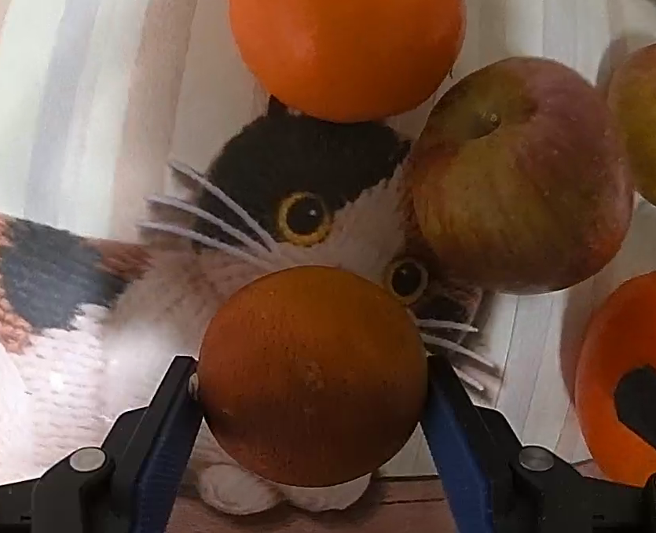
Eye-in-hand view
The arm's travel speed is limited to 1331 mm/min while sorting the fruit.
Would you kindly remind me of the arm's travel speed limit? The arm's travel speed limit is 1331 mm/min.
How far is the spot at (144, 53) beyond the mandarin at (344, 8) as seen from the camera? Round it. About 3 cm.
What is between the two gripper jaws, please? A round, brownish-orange object
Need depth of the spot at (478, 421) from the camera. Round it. About 9 cm.
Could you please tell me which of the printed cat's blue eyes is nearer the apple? The cat's eyes are yellow, not blue.
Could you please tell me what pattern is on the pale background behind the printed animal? Soft stripes
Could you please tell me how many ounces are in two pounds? There are 32 ounces in two pounds.
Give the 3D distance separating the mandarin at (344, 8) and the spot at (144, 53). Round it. About 7 cm.
